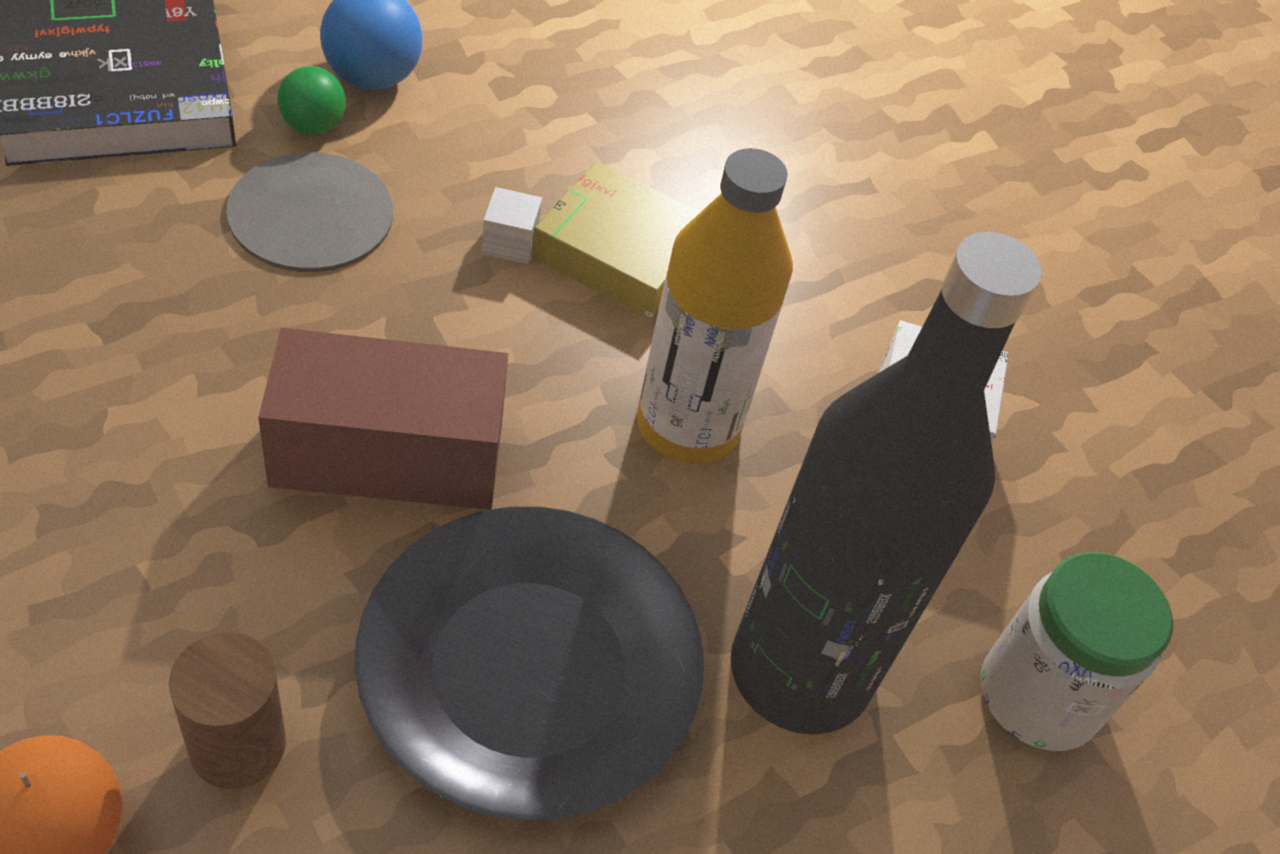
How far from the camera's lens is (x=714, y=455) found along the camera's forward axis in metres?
0.789

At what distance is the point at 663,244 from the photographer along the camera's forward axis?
33.58 inches

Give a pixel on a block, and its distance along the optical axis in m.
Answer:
[383,418], 0.704 m

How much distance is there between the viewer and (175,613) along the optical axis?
0.692m

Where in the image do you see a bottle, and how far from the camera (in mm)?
(882,504), 548 mm

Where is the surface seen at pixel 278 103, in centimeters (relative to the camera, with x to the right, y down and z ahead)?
(-22.9, -20.5, 88.6)

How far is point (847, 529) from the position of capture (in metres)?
0.564

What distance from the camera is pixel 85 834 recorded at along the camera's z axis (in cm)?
57.9

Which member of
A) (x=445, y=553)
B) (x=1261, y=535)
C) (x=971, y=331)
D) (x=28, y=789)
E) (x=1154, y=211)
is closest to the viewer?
(x=971, y=331)

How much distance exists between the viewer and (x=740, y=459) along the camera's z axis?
0.796 meters

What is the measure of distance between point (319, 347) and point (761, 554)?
259mm

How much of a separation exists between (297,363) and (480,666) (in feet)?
0.594

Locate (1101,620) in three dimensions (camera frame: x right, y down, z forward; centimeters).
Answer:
(21.4, 9.0, 64.8)

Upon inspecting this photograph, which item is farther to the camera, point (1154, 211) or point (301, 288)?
point (1154, 211)

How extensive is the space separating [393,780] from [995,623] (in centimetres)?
32.7

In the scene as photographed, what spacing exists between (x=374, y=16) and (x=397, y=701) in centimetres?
45.5

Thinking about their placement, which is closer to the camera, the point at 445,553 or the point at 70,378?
the point at 445,553

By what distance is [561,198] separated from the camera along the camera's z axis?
86.6cm

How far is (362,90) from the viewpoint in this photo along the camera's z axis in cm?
94.0
